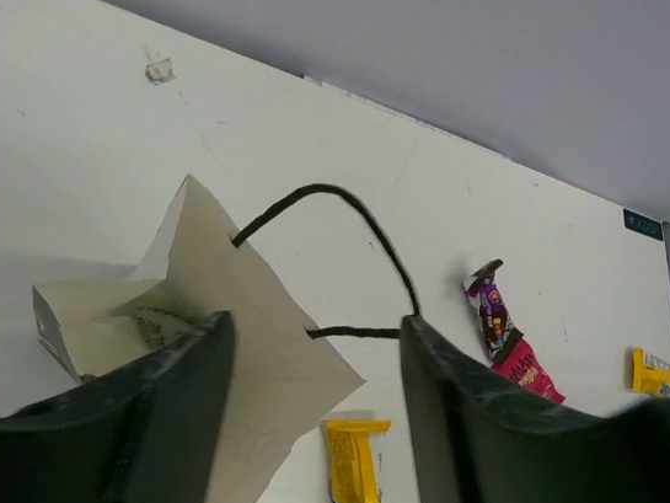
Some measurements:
Prompt: Which one is farther, camera-wise: the point at (355, 175) or the point at (97, 474)?
Response: My answer is the point at (355, 175).

Prompt: From this vantage point, how far off is the point at (636, 207), in inches?
Response: Its depth is about 31.4 inches.

Prompt: 11 inches — is the point at (396, 54) closer than that to the camera?
Response: no

Prompt: Is the camera closer to the point at (638, 64) than to the point at (95, 183)?
Response: no

Prompt: From this vantage point, how far off is the point at (579, 92), in inches?
Response: The depth is 21.2 inches.

Prompt: For the log: distance between the point at (95, 183) and the point at (638, 64), in inches?
Response: Around 20.9 inches.

Prompt: Estimate, in the real 3D scene, the distance from the point at (396, 54) to the point at (636, 207). Measure in inches.
Response: I'd say 21.2 inches.

